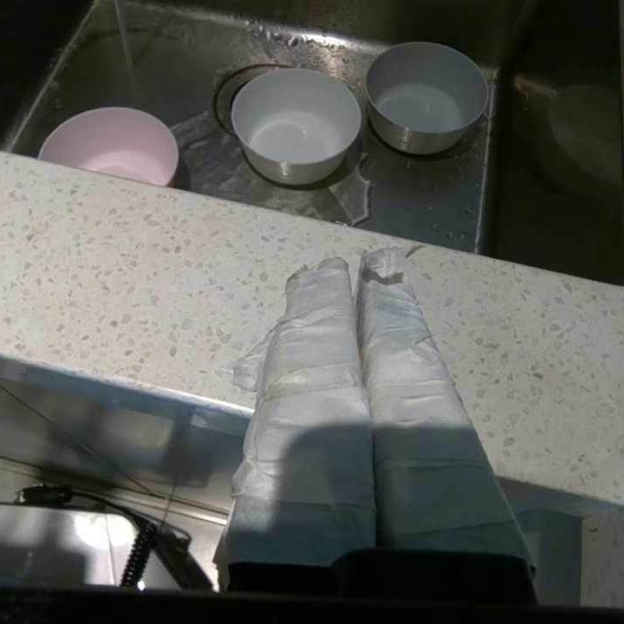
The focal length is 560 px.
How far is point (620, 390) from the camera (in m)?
0.23
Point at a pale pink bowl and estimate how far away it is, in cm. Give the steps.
Pixel: (114, 141)
Opposite edges: (58, 128), (178, 154)
Apparent size = √((178 − 58)² + (154 − 128)²) = 123 px
Actual size ≈ 10.9 cm
Depth = focal length × actual size / apparent size = 560 × 10.9 / 123 = 49.6 cm
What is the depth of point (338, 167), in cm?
55.4
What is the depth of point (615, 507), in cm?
20.8
